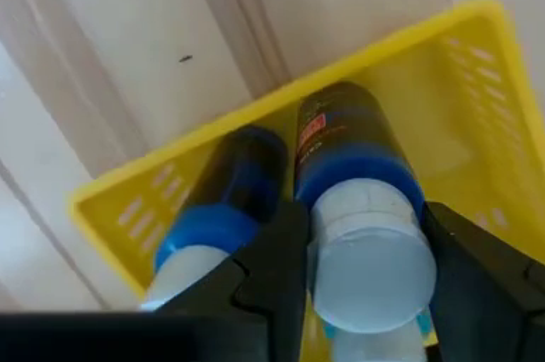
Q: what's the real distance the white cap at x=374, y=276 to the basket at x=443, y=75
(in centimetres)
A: 12 cm.
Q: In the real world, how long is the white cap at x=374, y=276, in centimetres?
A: 3 cm.
